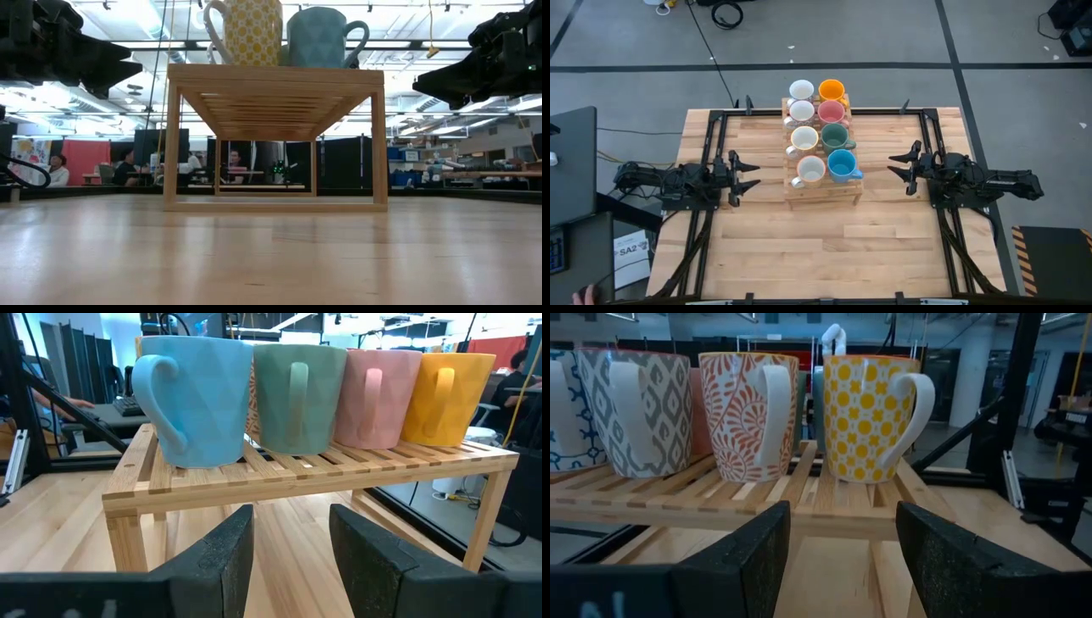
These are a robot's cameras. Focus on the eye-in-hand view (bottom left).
Gripper needs to go left or right to reach the pink mug @ [378, 398]?
=> My answer: right.
lateral delta fingertips to the dull green mug @ [295, 394]
(in centimeters)
=> Probably 1.2cm to the right.
Determine, in the wrist camera frame, whether the TCP must shift up or down to point straight at the dull green mug @ [295, 394].
=> Move the hand up.
Say the move that gets the fingers lined up with the orange mug @ [445, 389]. (in centimeters)
=> Translate 16.4cm to the right and 3.2cm up.
Along the gripper frame's vertical axis, how far is the pale blue ceramic mug @ [199, 398] from where the gripper points (centimeters)?
=> Roughly 3.1cm up.
How far ahead of the fingertips is the pink mug @ [378, 398], measured along the gripper's pointing direction (centimeters)?
=> Still 17.0cm.
How much does the wrist need to advance for the fingertips to be even with the orange mug @ [445, 389] (centimeters)?
=> Roughly 18.3cm ahead of the tips.
